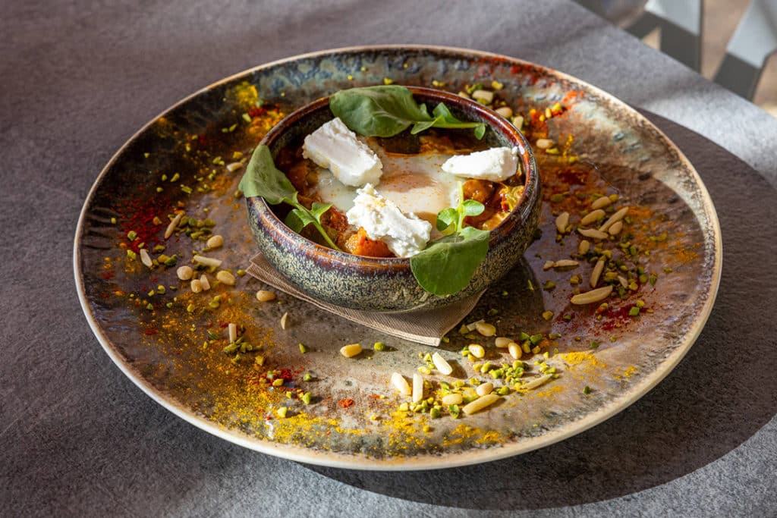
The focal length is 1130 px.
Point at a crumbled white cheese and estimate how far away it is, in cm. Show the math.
Pixel: (388, 223)
Edges: (353, 200), (424, 246)
Apparent size = sqrt((424 - 353)^2 + (246 - 200)^2) = 85 px
True size: about 3.7 cm
Depth = focal length * true size / apparent size = 1130 * 3.7 / 85 = 49.2 cm
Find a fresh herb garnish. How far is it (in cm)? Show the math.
Pixel: (391, 112)
Edges: (329, 103), (485, 125)
Apparent size = sqrt((485 - 329)^2 + (125 - 103)^2) = 158 px
True size: about 7.8 cm
Depth = focal length * true size / apparent size = 1130 * 7.8 / 158 = 55.8 cm
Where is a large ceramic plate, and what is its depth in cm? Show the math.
Pixel: (363, 387)
Edges: (78, 284), (717, 270)
Apparent size = sqrt((717 - 78)^2 + (284 - 270)^2) = 639 px
True size: about 30.1 cm
Depth = focal length * true size / apparent size = 1130 * 30.1 / 639 = 53.2 cm
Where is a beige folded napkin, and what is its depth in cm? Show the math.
Pixel: (378, 321)
Edges: (247, 270), (452, 326)
Apparent size = sqrt((452 - 247)^2 + (326 - 270)^2) = 213 px
True size: about 9.9 cm
Depth = focal length * true size / apparent size = 1130 * 9.9 / 213 = 52.5 cm
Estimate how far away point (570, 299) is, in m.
0.53
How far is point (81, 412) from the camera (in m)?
0.51
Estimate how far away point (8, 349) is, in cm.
53.9
